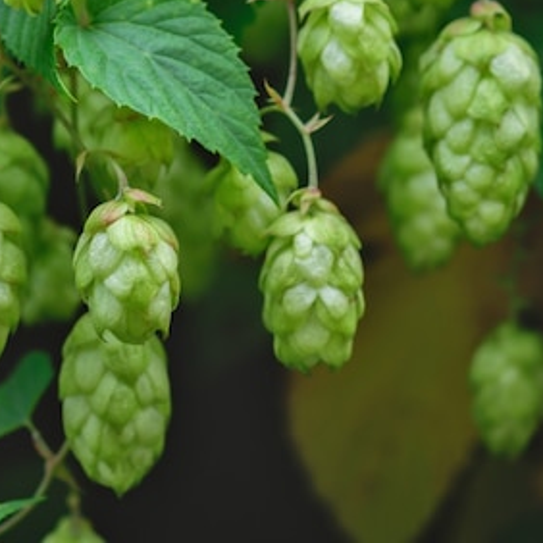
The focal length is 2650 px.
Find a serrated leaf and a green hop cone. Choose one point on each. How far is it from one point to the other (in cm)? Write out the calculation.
Serrated leaf: pixel (168, 66), depth ≈ 43.2 cm
Green hop cone: pixel (482, 120), depth ≈ 44.5 cm
Gap in the image plane ≈ 5.3 cm
Depth gap = 44.5 − 43.2 = 1.3 cm
Total distance = √(gap in the image plane² + depth gap²) = √(5.3² + 1.3²) = 5.5 cm
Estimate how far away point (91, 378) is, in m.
0.440
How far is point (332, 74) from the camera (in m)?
0.439
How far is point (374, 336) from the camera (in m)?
0.615
